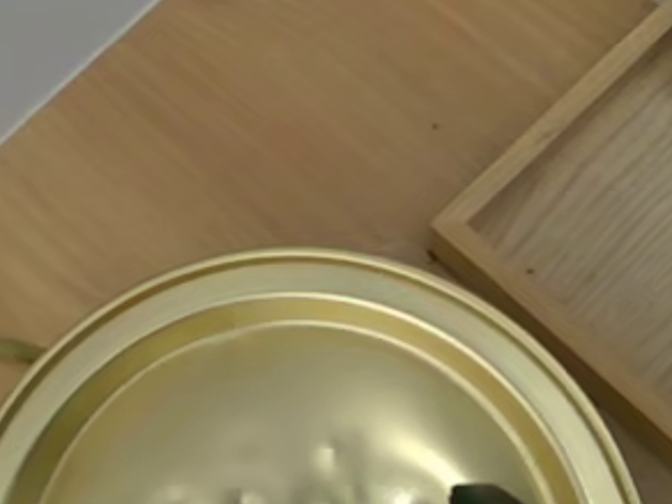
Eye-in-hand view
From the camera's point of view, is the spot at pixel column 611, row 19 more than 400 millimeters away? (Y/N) N
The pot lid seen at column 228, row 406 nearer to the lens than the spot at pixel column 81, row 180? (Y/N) Y
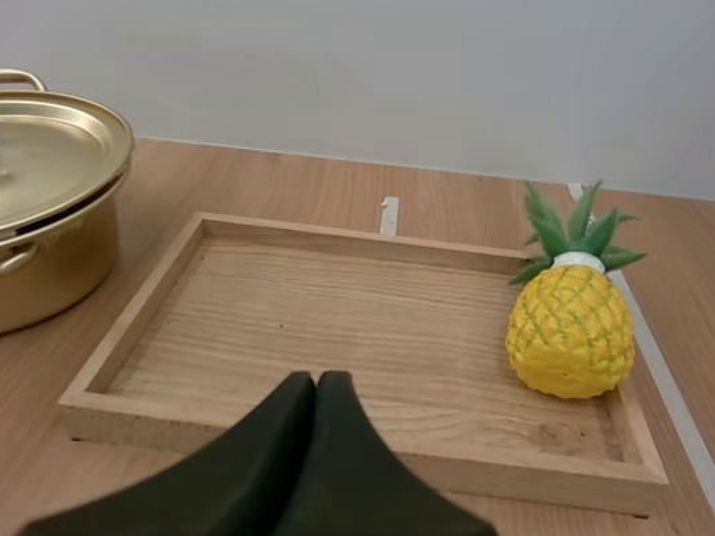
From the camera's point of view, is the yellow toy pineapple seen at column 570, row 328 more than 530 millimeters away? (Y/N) N
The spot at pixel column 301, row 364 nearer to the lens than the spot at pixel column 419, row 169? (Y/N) Y
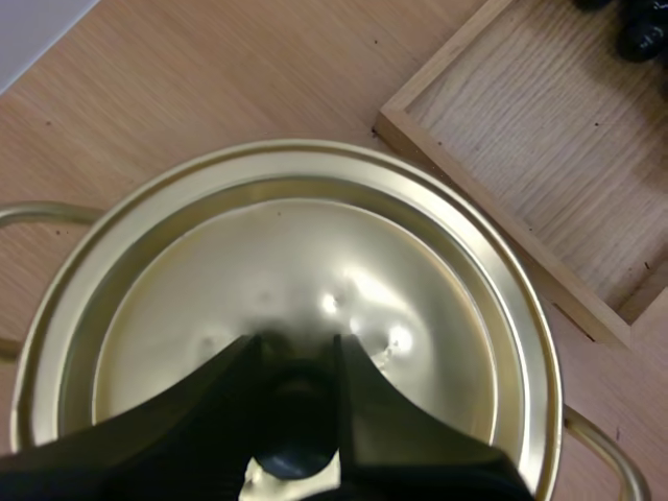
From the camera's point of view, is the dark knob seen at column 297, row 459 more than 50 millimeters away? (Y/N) Y
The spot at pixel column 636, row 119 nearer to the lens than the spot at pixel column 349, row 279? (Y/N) N
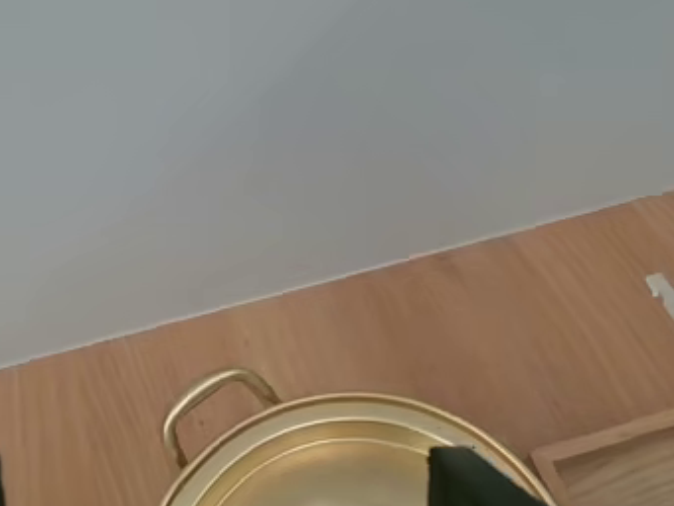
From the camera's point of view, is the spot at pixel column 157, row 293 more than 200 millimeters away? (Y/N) Y
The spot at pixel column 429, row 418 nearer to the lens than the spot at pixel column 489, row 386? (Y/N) Y
